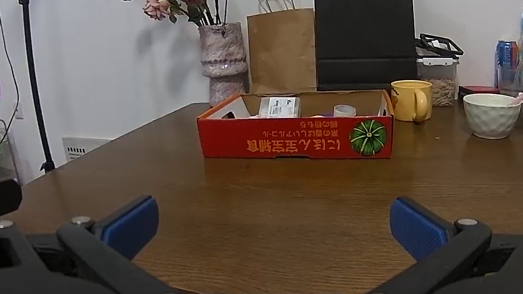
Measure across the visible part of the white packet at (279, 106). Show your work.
Actual span: about 8.6 cm
Endpoints: (260, 106), (299, 106)
Apparent span = 299 - 260 = 39 px
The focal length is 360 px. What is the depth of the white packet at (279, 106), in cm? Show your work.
Depth = focal length * actual span / apparent span = 360 * 8.6 / 39 = 79.4 cm
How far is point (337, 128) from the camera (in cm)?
55.8
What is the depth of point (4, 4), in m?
1.415
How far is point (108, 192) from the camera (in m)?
0.505
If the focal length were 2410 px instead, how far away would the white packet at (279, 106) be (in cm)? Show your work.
Depth = focal length * actual span / apparent span = 2410 * 8.6 / 39 = 531.4 cm
